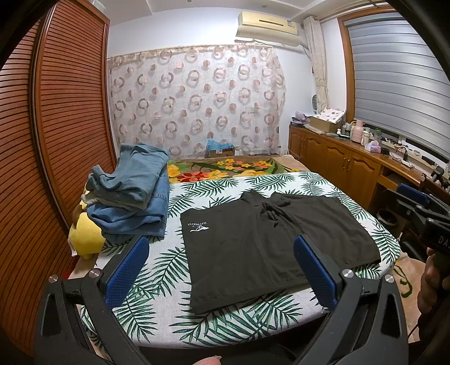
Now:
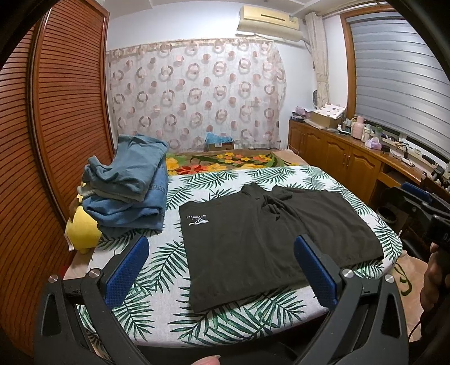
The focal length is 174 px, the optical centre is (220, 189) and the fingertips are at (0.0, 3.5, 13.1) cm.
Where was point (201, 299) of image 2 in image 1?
[202, 302]
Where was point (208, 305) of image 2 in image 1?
[209, 307]
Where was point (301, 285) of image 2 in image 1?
[298, 288]
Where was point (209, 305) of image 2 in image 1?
[210, 308]
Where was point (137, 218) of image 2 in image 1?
[140, 226]
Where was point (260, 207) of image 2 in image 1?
[259, 214]
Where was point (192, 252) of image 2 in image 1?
[193, 258]
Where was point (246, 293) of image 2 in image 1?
[245, 296]
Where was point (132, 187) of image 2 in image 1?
[135, 196]
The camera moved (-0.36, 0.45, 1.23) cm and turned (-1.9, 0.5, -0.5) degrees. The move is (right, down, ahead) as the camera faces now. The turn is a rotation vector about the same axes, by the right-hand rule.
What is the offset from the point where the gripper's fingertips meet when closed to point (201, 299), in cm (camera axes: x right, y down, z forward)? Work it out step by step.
Match in image 1: (202, 302)
Lens distortion: too large to triangulate
Depth ≈ 19.3 cm
Right of the camera ≈ -2.5 cm
Down from the camera ≈ 14.4 cm
Offset = (right, down, depth) − fingertips = (-2.5, 14.4, 19.3) − (0.0, 3.5, 13.1) = (-2.5, 10.9, 6.2) cm
Is that point where the fingertips would close? no
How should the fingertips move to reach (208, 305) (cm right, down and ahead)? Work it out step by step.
Match in image 1: (209, 307)
Lens distortion: too large to triangulate
Depth ≈ 18.4 cm
Right of the camera ≈ -1.5 cm
Down from the camera ≈ 14.6 cm
Offset = (right, down, depth) − fingertips = (-1.5, 14.6, 18.4) − (0.0, 3.5, 13.1) = (-1.5, 11.1, 5.3) cm
Is that point where the fingertips would close? no
